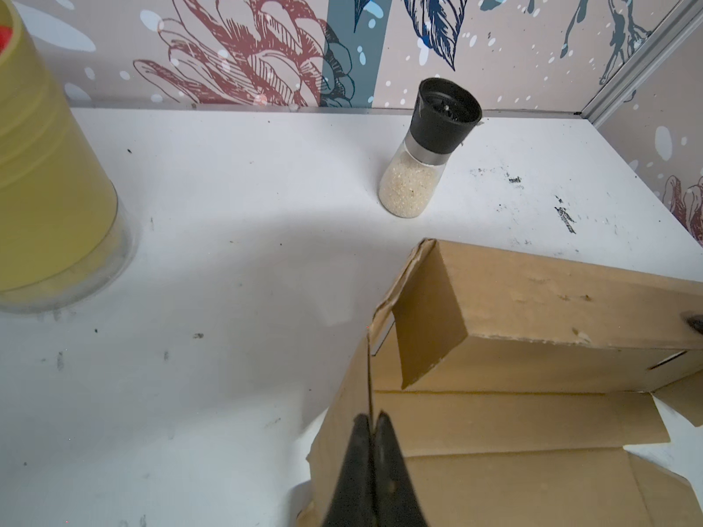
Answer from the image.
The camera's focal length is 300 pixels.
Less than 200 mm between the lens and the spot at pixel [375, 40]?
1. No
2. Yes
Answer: 1.
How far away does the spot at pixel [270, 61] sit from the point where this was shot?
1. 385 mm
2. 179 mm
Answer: 1.
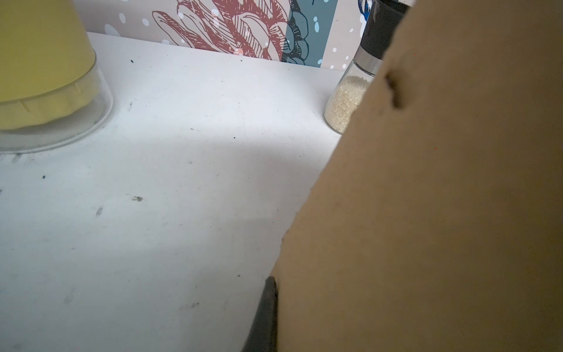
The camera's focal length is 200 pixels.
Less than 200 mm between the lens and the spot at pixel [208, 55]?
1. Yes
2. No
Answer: 2.
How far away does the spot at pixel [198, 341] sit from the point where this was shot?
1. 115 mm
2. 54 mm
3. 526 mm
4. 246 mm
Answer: 1.
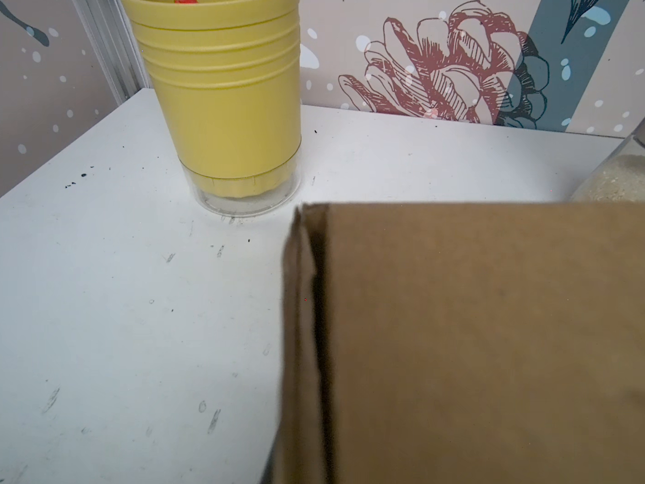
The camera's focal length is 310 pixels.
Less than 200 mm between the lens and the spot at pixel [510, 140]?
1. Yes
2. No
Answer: 2.
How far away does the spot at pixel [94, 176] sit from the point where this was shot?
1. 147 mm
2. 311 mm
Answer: 2.
